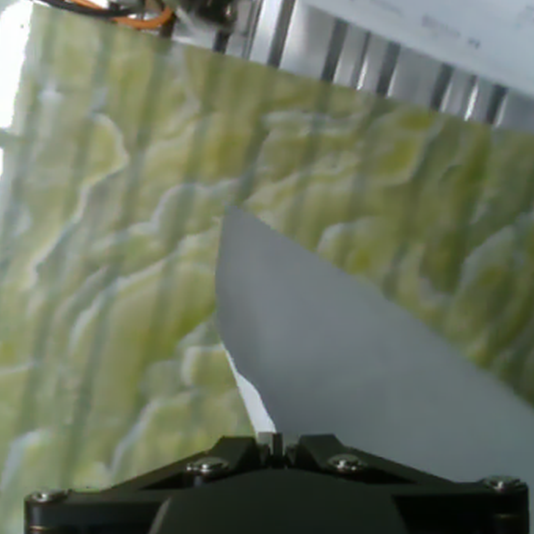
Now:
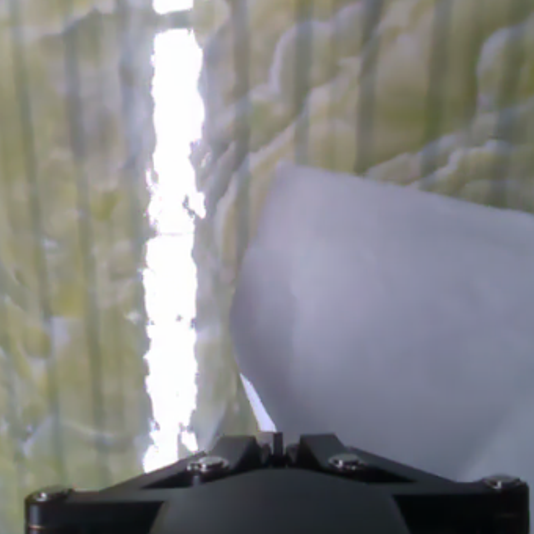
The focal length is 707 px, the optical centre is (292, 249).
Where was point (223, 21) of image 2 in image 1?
[120, 167]
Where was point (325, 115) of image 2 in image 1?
[192, 258]
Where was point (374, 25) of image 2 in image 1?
[244, 198]
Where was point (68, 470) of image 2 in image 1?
out of view
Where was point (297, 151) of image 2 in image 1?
[161, 283]
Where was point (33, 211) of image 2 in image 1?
out of view
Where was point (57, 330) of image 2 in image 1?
out of view
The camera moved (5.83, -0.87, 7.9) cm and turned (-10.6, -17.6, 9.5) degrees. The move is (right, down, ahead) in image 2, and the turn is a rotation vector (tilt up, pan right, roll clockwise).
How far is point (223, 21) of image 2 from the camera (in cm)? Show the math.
Match in image 1: (120, 167)
Lens distortion: small
Corrected for the turn = (120, 167) rotated by (10.6, 17.6, -9.5) degrees = (316, 46)
Shift in x = 316 − 223 = 93 px
Pixels from centre = 316 − 292 = 24 px
Depth = (focal length × move right − pixels from centre × move ahead) / shift = (707 × 5.83 − 24 × 7.9) / 93 = (4121.81 − 189.6) / 93 = 3932.21 / 93 = 42.3 cm
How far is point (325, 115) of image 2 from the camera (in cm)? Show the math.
Match in image 1: (192, 258)
Lens distortion: small
Corrected for the turn = (192, 258) rotated by (10.6, 17.6, -9.5) degrees = (402, 124)
Shift in x = 402 − 325 = 77 px
Pixels from centre = 402 − 292 = 110 px
Depth = (focal length × move right − pixels from centre × move ahead) / shift = (707 × 5.83 − 110 × 7.9) / 77 = (4121.81 − 869) / 77 = 3252.81 / 77 = 42.2 cm
